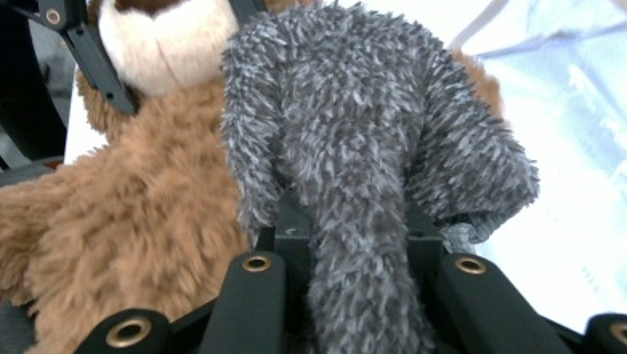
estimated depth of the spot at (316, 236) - 7.3 cm
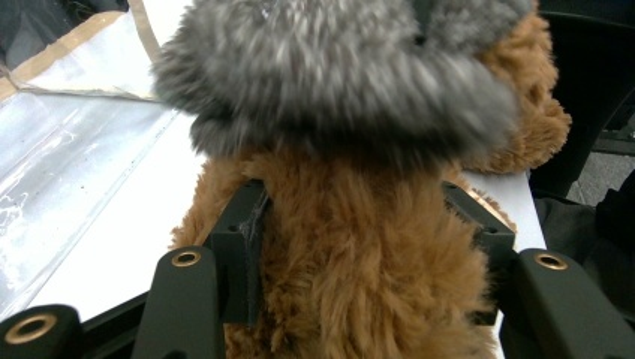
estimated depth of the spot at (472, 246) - 7.3 cm
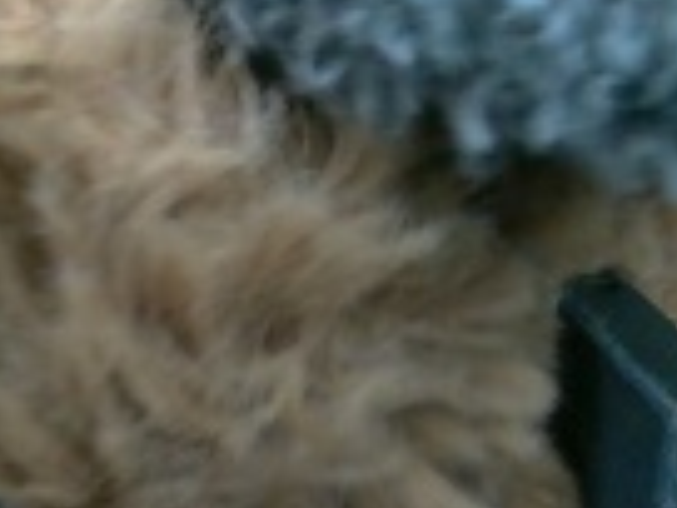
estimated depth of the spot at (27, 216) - 6.6 cm
